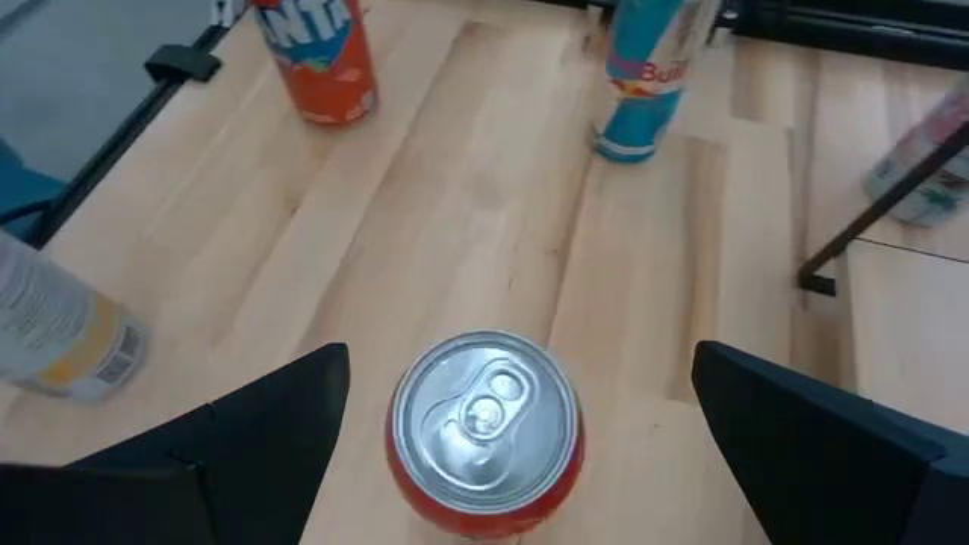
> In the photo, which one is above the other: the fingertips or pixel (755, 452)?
In the photo, the fingertips are above pixel (755, 452).
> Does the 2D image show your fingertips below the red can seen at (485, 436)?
No.
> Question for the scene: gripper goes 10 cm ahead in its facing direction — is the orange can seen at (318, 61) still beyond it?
Yes
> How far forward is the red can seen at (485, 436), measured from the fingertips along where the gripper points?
The red can seen at (485, 436): 1.9 cm.
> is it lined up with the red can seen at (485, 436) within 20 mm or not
No
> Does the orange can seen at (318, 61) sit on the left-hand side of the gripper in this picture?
Yes
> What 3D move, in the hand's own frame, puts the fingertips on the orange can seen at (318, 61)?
The gripper should go 11.7 cm to the left, 7.5 cm up and 24.7 cm forward.
